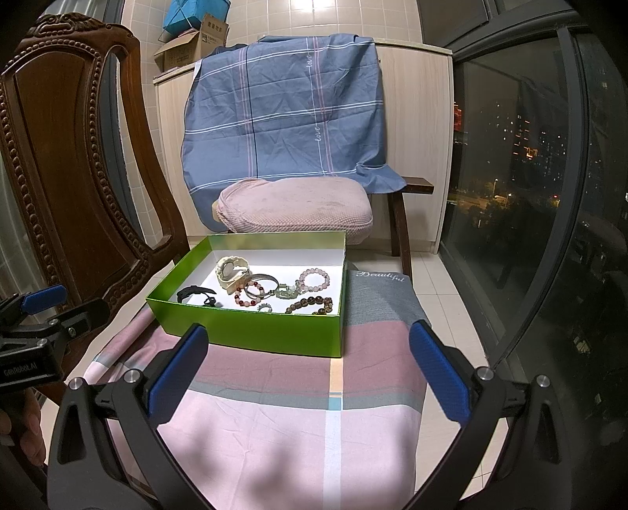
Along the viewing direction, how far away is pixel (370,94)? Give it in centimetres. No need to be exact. Pixel (370,94) sits about 84 centimetres away.
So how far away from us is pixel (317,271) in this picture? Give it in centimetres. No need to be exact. Estimated at 42 centimetres.
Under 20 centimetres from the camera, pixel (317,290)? No.
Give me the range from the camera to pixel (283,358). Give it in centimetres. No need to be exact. Around 28 centimetres.
